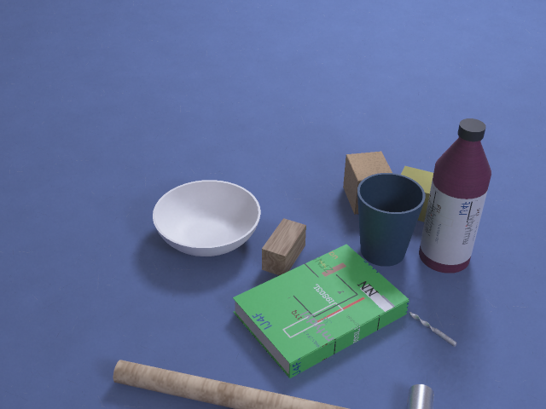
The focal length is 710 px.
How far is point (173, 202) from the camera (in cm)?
99.4
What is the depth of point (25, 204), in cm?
103.3
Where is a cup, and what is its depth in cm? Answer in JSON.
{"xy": [386, 227], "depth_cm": 88.5}
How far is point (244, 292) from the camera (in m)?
0.863
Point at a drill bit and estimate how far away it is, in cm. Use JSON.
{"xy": [434, 330], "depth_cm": 84.6}
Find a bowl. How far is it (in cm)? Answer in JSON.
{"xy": [206, 217], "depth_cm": 100.6}
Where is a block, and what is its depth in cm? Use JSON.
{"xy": [283, 247], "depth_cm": 91.1}
